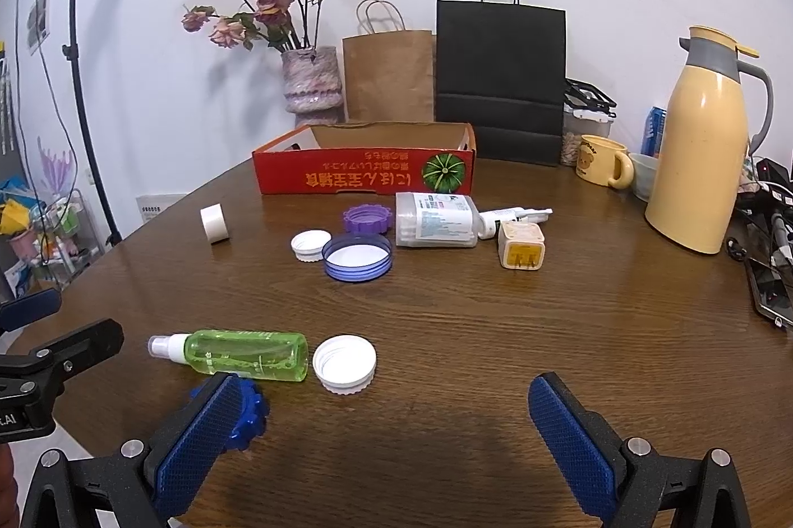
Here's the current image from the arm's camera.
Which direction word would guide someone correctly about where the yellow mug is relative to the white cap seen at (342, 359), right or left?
Right
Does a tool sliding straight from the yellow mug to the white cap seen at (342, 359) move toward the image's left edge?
Yes
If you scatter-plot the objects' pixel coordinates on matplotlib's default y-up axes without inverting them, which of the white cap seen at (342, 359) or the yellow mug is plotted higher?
The white cap
